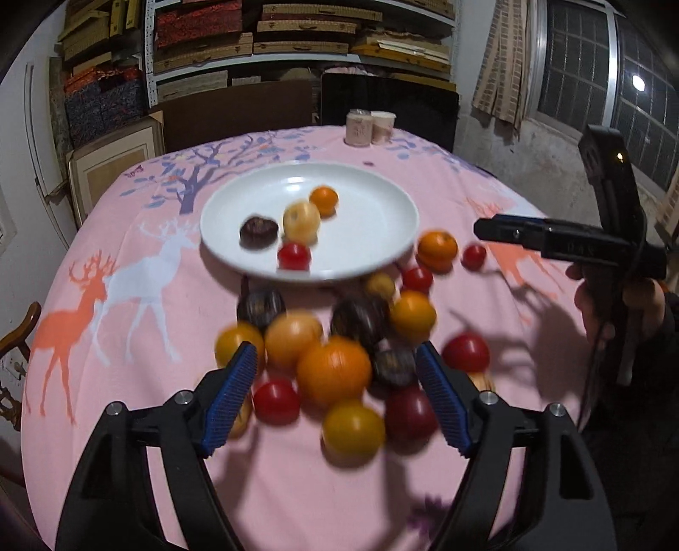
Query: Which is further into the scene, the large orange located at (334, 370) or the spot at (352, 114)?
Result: Of the large orange located at (334, 370) and the spot at (352, 114), the one farther from the camera is the spot at (352, 114).
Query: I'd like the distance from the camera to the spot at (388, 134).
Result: The spot at (388, 134) is at a depth of 59.6 centimetres.
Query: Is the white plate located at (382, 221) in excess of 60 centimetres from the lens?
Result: no
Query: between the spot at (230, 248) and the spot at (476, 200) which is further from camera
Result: Between the spot at (230, 248) and the spot at (476, 200), the one lying at greater depth is the spot at (476, 200).
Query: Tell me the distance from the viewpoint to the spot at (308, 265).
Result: The spot at (308, 265) lies at roughly 24.4 centimetres from the camera.
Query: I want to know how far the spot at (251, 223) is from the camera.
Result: The image puts the spot at (251, 223) at a depth of 26.7 centimetres.
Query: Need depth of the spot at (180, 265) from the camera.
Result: Judging by eye, the spot at (180, 265) is 24.9 centimetres from the camera.
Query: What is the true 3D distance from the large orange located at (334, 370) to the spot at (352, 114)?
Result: A string stretched from the large orange located at (334, 370) to the spot at (352, 114) would measure 60.2 centimetres.
